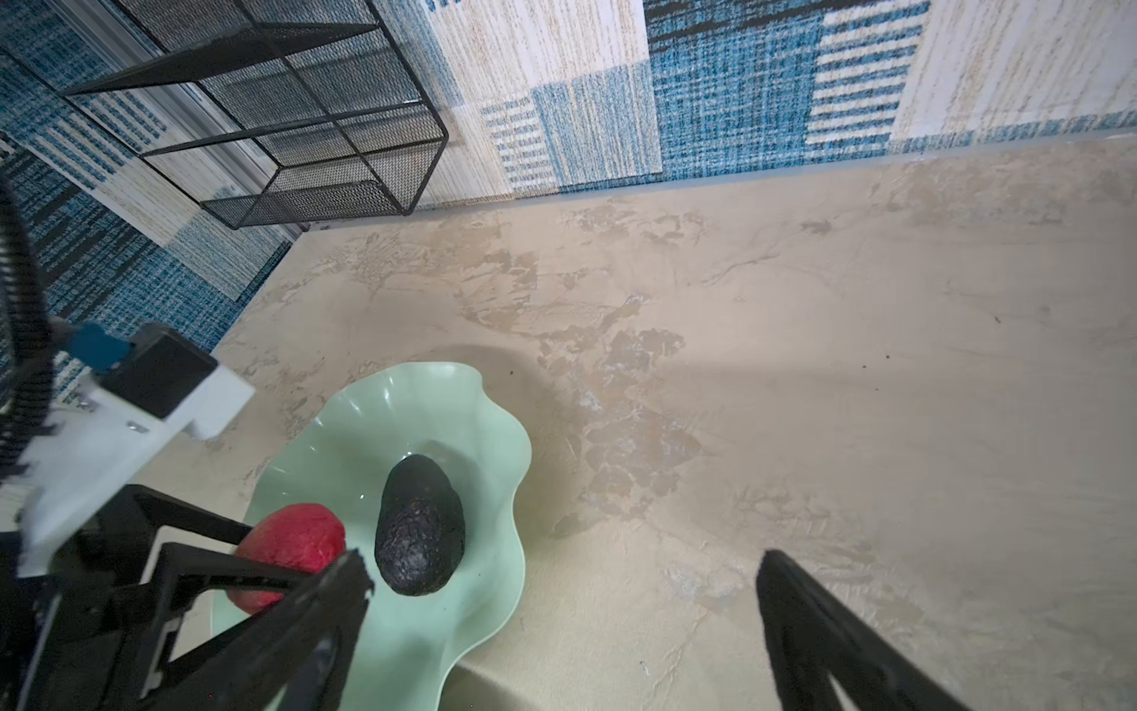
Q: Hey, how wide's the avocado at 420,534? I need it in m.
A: Around 0.055 meters.
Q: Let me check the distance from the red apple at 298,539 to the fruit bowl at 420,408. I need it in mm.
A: Around 116 millimeters.
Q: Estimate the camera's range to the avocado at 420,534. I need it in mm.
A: Around 248 millimeters.
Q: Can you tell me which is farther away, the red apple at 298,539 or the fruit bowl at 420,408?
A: The fruit bowl.
